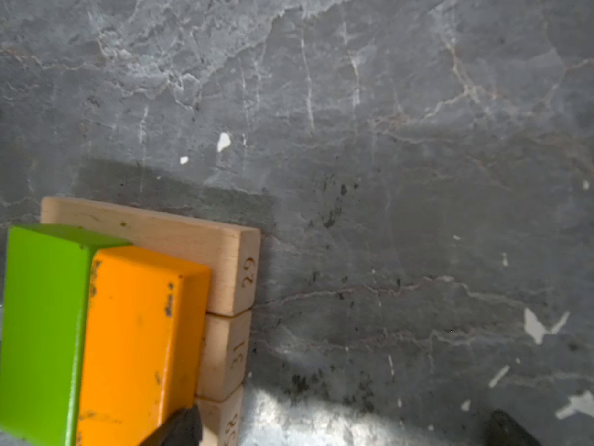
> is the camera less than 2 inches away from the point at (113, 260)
No
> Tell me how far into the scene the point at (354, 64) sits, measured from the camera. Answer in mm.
100 millimetres
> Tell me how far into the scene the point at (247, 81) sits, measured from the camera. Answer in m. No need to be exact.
0.11 metres
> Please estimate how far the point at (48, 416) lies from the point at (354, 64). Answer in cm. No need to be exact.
14 centimetres
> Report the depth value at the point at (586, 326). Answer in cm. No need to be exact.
8 centimetres
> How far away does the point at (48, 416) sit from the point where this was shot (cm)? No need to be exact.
10 centimetres
